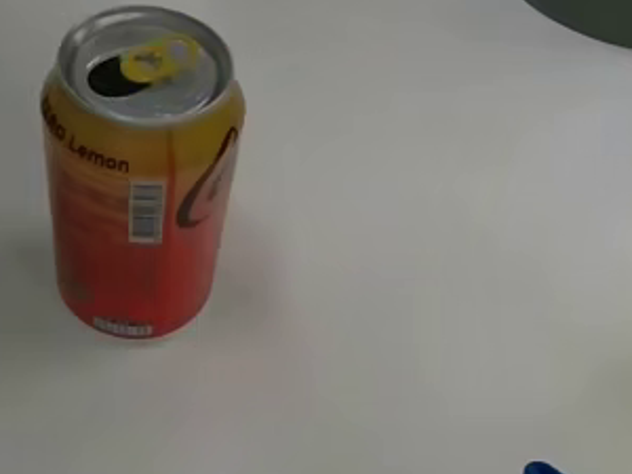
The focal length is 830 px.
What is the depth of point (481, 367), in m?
0.349
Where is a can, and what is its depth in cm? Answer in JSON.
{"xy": [140, 133], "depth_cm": 24.2}
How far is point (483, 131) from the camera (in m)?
0.436
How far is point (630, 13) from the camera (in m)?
0.476
